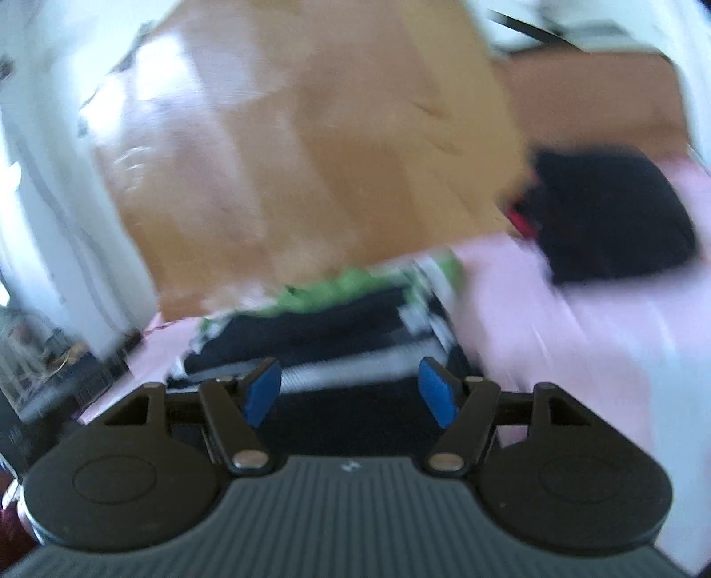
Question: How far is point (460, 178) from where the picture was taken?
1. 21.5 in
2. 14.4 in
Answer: 2.

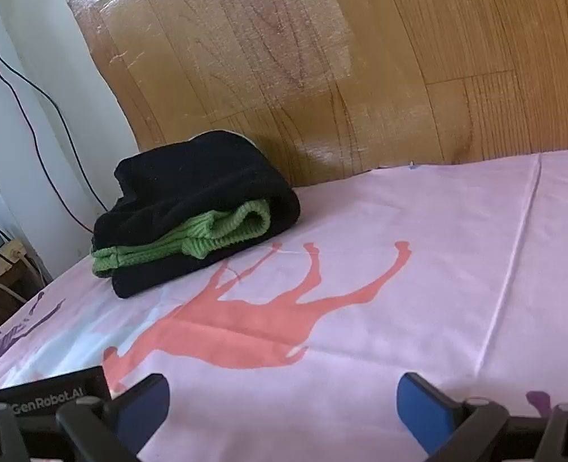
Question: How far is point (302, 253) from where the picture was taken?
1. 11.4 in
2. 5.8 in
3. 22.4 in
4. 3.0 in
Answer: 1.

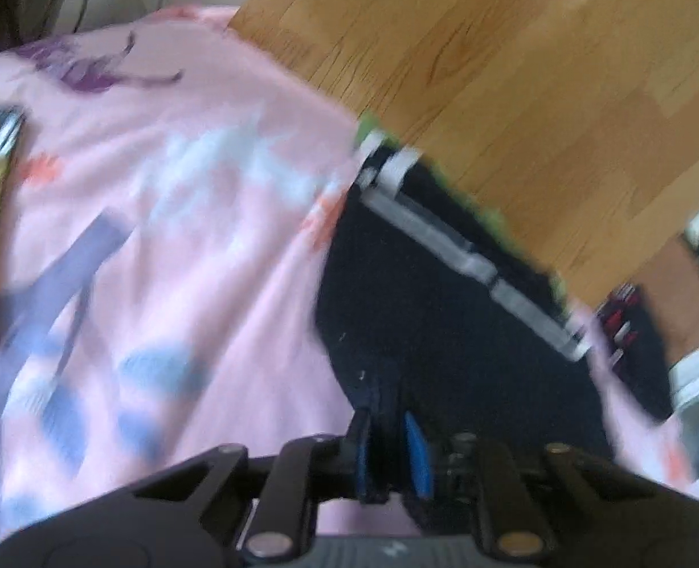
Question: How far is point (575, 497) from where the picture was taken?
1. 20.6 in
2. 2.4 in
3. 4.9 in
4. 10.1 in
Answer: 2.

